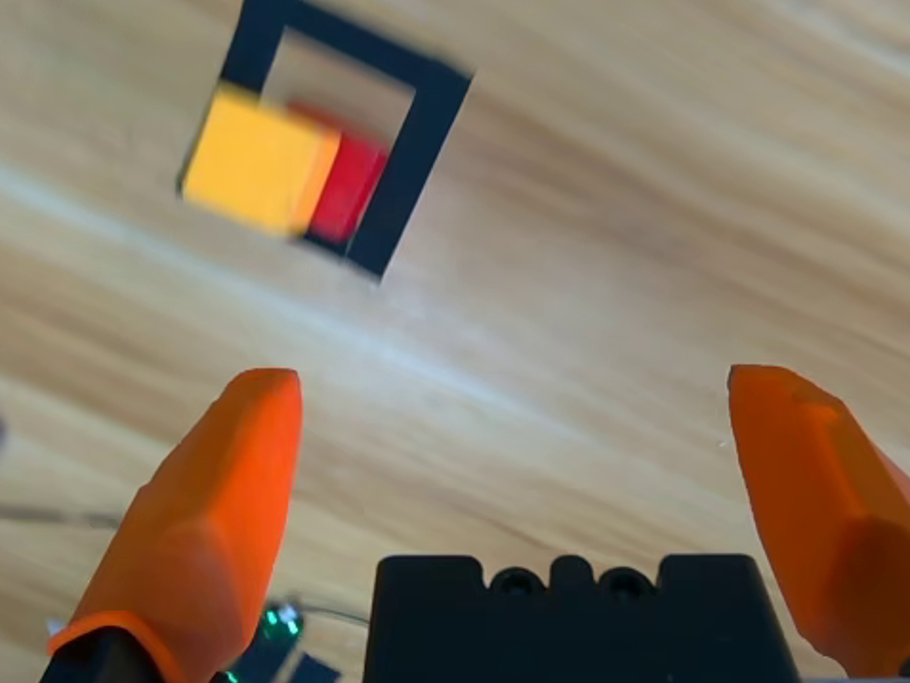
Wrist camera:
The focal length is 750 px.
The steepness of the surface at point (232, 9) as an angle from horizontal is 0 deg.
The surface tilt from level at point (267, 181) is 1 deg.
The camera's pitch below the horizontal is 76 deg.
